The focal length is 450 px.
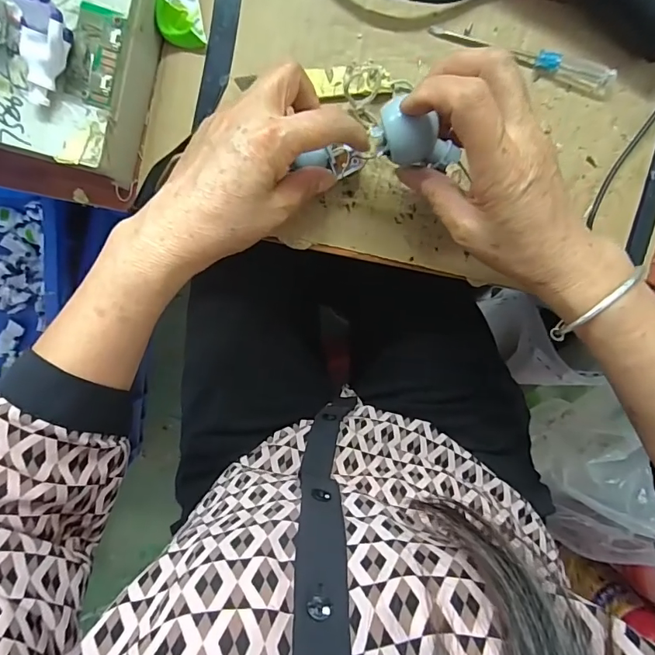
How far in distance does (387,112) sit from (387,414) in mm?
245

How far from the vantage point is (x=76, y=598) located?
0.837ft

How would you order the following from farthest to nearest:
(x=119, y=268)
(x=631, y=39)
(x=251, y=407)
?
(x=251, y=407) → (x=631, y=39) → (x=119, y=268)

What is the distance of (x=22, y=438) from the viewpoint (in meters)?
0.238

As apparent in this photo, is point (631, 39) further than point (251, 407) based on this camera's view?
No

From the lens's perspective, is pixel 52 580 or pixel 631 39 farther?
pixel 631 39

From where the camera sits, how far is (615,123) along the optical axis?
0.314m

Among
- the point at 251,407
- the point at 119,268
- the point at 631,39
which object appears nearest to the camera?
the point at 119,268

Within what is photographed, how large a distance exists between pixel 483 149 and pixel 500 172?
0.014 m

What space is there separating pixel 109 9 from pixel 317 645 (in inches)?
13.17

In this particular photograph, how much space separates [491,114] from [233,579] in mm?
244

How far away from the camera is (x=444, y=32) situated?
0.994ft

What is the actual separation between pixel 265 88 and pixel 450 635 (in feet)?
0.891

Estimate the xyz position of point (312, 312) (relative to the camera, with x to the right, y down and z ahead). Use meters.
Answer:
(-0.015, -0.015, 0.436)

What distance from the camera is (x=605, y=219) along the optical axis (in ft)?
1.057

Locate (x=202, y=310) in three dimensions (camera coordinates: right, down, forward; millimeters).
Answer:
(-113, -15, 410)

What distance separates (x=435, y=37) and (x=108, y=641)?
1.270 ft

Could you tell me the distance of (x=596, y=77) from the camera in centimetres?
30.3

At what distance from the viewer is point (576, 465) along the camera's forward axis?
58.6 centimetres

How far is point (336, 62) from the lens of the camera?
30.3 centimetres

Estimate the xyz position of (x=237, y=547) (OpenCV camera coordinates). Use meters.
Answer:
(-0.044, 0.107, 0.220)

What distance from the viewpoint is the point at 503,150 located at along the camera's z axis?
219 millimetres

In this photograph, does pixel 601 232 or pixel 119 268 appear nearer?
pixel 119 268
